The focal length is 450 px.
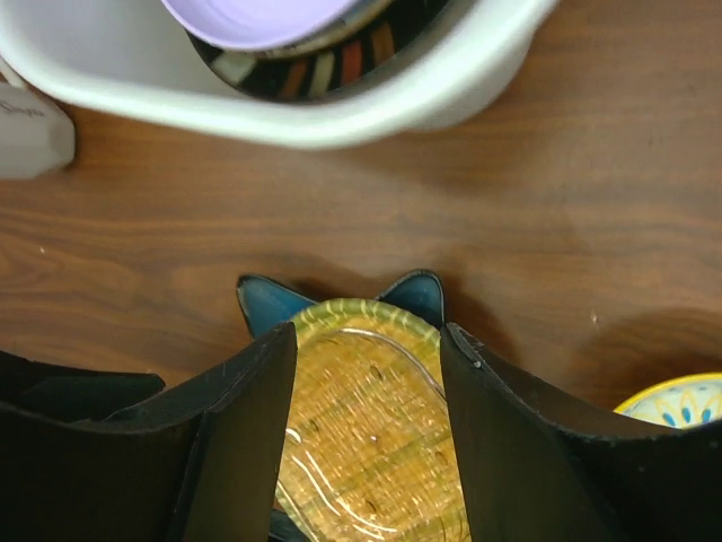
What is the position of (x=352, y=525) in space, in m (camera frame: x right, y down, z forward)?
(-0.012, 0.163, 0.290)

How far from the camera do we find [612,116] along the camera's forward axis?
0.239 metres

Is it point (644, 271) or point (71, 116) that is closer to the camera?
point (644, 271)

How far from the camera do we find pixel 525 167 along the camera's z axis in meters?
0.260

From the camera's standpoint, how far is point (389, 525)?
0.279m

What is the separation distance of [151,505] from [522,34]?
0.134 metres

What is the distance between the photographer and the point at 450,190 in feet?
0.915

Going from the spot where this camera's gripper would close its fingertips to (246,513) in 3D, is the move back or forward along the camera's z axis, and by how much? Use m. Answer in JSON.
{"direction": "back", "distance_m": 0.060}

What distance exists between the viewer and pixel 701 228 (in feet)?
0.757

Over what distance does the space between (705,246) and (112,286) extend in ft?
1.510

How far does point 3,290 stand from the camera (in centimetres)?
48.7

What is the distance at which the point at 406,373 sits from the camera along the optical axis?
26.3cm

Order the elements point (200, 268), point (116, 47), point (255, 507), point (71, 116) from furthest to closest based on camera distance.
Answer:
point (71, 116) → point (200, 268) → point (116, 47) → point (255, 507)

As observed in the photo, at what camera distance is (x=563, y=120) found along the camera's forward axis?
0.816 ft

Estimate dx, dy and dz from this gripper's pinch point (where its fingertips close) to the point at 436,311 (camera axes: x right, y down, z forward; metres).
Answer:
(0.039, 0.001, 0.103)

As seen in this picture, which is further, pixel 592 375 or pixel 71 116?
pixel 71 116

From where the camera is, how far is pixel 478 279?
280mm

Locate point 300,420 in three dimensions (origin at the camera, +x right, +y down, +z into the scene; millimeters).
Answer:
(-48, 98, 304)

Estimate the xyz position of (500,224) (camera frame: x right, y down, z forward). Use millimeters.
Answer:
(79, -33, 270)

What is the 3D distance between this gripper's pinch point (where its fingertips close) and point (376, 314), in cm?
10.8

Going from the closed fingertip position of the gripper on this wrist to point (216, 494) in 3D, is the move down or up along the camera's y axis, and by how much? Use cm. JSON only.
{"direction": "down", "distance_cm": 1.8}

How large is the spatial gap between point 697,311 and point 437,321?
0.140m

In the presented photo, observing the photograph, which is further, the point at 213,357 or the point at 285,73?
the point at 213,357

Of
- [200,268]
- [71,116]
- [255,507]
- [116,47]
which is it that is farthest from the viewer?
[71,116]

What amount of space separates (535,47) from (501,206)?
9.0 cm

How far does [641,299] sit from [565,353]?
0.170ft

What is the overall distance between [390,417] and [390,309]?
0.236 feet
